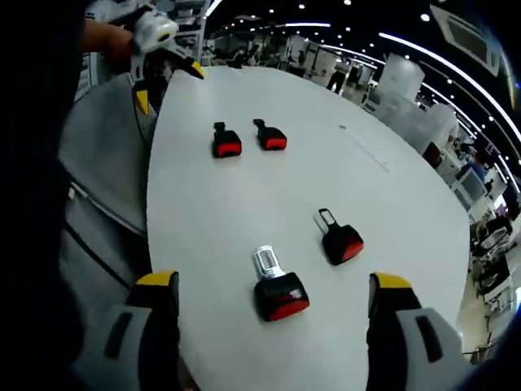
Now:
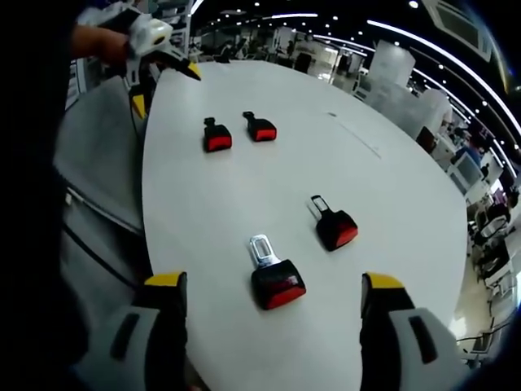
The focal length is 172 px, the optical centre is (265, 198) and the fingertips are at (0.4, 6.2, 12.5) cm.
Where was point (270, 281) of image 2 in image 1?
[274, 293]
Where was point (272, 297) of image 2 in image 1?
[275, 309]
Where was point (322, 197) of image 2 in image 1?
[330, 210]
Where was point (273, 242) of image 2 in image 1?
[278, 254]
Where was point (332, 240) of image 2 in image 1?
[338, 254]
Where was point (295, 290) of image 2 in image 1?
[299, 303]
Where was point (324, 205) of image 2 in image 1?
[331, 219]
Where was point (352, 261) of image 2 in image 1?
[356, 276]
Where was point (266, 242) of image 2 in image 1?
[271, 253]
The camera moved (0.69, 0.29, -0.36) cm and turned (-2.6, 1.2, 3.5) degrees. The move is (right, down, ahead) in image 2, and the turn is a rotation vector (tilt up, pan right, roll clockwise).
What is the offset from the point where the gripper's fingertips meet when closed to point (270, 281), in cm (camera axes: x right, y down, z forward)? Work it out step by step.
Match in image 1: (274, 293)
Lens distortion: too large to triangulate
Depth ~ 16.5 cm
Right of the camera ~ 0.5 cm
Down from the camera ~ 8.6 cm
Offset = (right, down, depth) - fingertips = (0.5, 8.6, 16.5) - (0.4, 6.2, 12.5) = (0.1, 2.4, 4.0) cm
Would closing now pinch that exact spot? no
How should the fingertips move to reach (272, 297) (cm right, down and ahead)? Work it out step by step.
Match in image 1: (275, 309)
Lens distortion: too large to triangulate
Depth ~ 15.6 cm
Right of the camera ~ 0.7 cm
Down from the camera ~ 10.1 cm
Offset = (right, down, depth) - fingertips = (0.7, 10.1, 15.6) - (0.4, 6.2, 12.5) = (0.3, 3.9, 3.1) cm
Would closing now pinch that exact spot? no
